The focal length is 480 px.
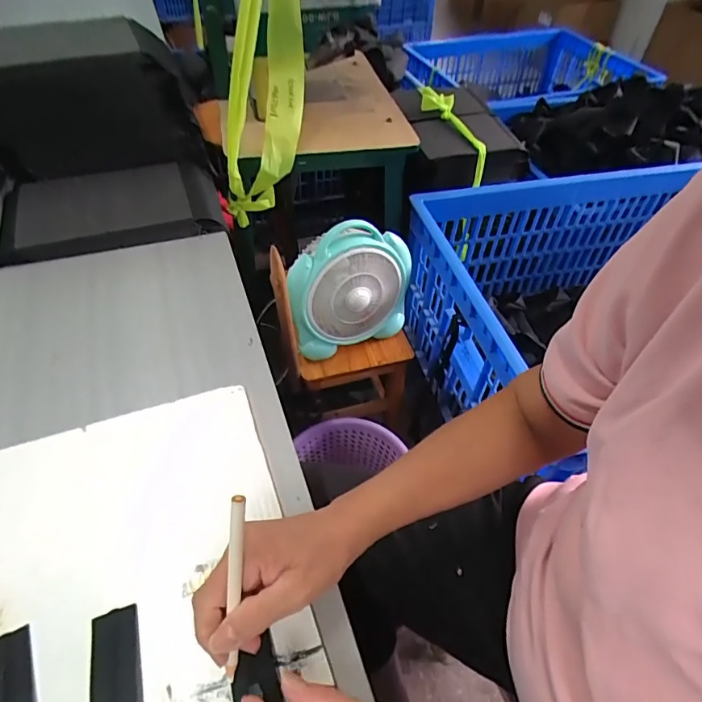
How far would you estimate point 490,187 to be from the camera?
103.8 centimetres

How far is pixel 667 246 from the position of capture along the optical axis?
9.38 inches

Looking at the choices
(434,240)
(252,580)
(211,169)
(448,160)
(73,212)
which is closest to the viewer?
(252,580)

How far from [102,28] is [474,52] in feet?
6.372

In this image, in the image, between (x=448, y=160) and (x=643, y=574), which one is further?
(x=448, y=160)

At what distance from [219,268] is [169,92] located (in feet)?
0.842

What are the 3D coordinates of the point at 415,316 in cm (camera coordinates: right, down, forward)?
(15.2, -8.0, 111.7)

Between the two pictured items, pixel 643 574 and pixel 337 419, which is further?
pixel 337 419

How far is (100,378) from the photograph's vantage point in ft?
1.662

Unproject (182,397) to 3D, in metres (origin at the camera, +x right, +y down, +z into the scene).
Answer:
(-0.173, 0.048, 0.491)

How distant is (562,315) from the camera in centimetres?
131.2

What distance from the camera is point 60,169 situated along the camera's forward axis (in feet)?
2.207

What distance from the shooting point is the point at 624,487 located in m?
0.246

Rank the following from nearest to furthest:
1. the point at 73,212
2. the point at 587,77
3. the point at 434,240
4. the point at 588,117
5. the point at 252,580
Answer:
1. the point at 252,580
2. the point at 73,212
3. the point at 434,240
4. the point at 588,117
5. the point at 587,77

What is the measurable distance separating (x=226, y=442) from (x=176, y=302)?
0.709 ft

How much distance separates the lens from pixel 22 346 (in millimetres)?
520

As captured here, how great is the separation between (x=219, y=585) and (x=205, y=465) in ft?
0.440

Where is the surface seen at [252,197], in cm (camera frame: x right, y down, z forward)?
(-17.2, -27.0, 84.1)

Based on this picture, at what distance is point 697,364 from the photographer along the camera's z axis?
0.218 metres

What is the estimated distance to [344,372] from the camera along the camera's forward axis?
90.3 cm

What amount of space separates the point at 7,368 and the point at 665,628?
0.592 meters

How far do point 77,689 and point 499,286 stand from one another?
44.92 inches

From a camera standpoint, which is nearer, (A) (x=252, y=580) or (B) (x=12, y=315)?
(A) (x=252, y=580)
